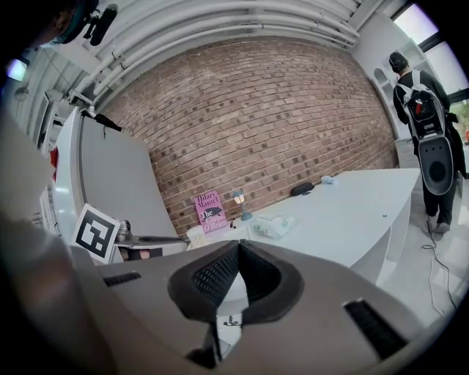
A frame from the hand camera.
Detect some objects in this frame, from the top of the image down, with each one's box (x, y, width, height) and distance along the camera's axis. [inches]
- black case: [290, 182, 24, 14]; 27.3 in
- blue lantern lamp: [232, 190, 20, 31]; 25.4 in
- pink book: [193, 190, 35, 43]; 26.7 in

